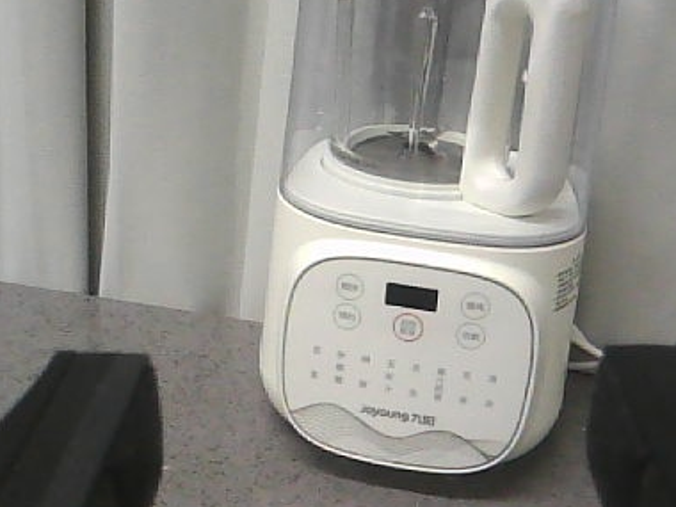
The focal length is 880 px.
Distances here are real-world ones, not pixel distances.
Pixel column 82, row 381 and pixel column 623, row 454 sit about 6.0 centimeters from each other.
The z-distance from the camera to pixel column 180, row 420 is 61.6 centimeters.
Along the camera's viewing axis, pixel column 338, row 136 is 60.7 centimeters out.
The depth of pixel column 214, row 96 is 70.9 centimeters.
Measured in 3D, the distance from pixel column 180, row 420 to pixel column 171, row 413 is 1.0 centimeters.
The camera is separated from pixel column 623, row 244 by 67.4 centimeters.
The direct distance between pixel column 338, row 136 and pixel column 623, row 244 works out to 24.1 centimeters.
